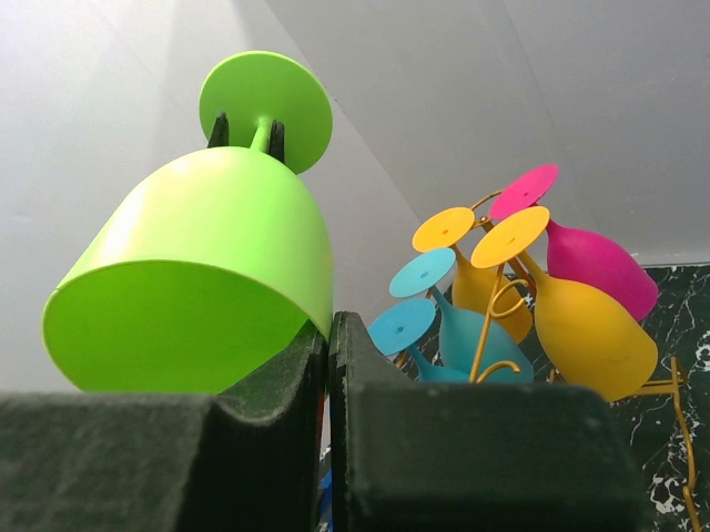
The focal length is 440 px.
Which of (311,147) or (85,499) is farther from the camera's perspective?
(311,147)

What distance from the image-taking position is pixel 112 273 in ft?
0.38

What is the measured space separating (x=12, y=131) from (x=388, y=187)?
0.71 metres

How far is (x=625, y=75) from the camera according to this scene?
1.939 ft

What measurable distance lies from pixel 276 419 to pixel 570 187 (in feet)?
2.69

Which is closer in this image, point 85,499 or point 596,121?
point 85,499

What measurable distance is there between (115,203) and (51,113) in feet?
0.55

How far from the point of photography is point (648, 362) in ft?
1.20

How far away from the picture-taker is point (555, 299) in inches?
14.49

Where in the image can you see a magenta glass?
[594, 266]

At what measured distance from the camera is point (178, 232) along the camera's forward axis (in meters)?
0.12

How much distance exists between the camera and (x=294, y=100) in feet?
0.77

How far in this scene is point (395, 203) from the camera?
1.04 m

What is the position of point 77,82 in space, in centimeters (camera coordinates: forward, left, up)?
(71.4, 46.1, 31.1)

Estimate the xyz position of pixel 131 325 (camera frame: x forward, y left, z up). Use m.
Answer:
(0.128, 0.066, -0.016)

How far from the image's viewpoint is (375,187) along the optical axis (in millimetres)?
1013

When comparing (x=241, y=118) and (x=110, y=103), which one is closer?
(x=241, y=118)

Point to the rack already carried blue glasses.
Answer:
[466,331]

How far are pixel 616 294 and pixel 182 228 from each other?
0.41 meters
